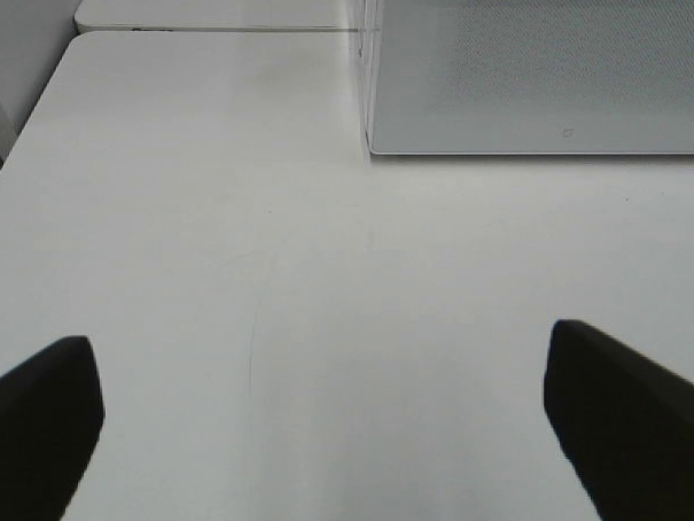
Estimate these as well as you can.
My fingers need to get to the microwave at (468, 72). Left or right, up or down, forward or back, by how much each (centimetres)?
13.0 centimeters to the right, then 3.6 centimeters up, then 40.8 centimeters forward
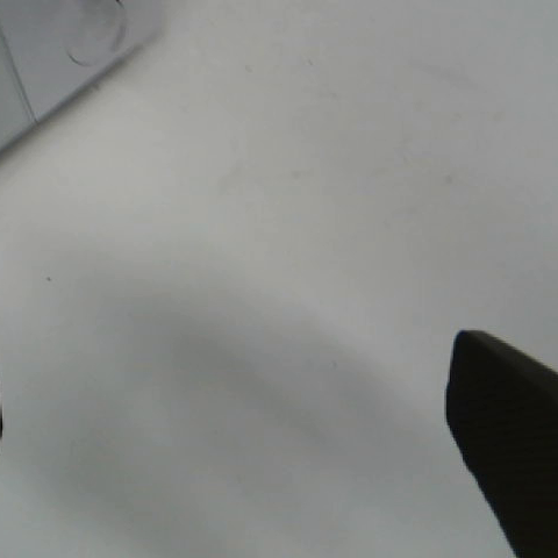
My fingers need to get to the round button at (95, 34). Left or right, up or down, forward or back, by how much each (centimetres)?
6.2 centimeters to the left, then 7.3 centimeters up, then 21.1 centimeters forward
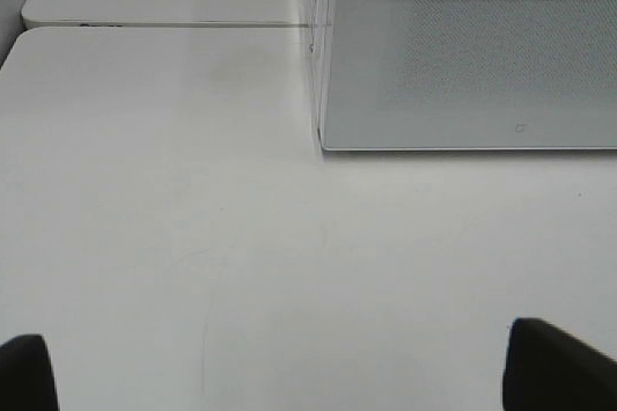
My fingers need to get to the microwave at (420, 68). Left or right, up or down, forward or back, by how much each (centimetres)?
12.2 centimeters to the right, then 3.7 centimeters up, then 39.7 centimeters forward
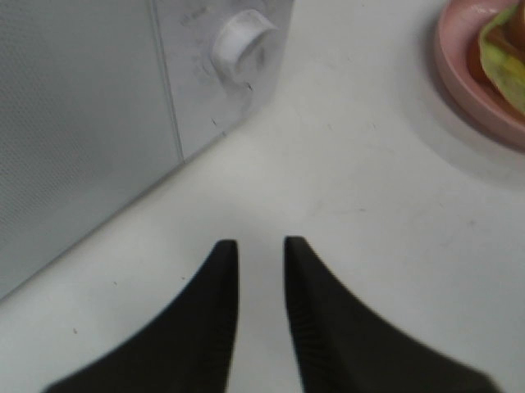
My fingers need to get to the pink plate at (462, 20). Left or right, up or down, forward or back, by how much each (centimetres)?
19.3 centimeters to the right, then 7.6 centimeters up, then 30.7 centimeters forward
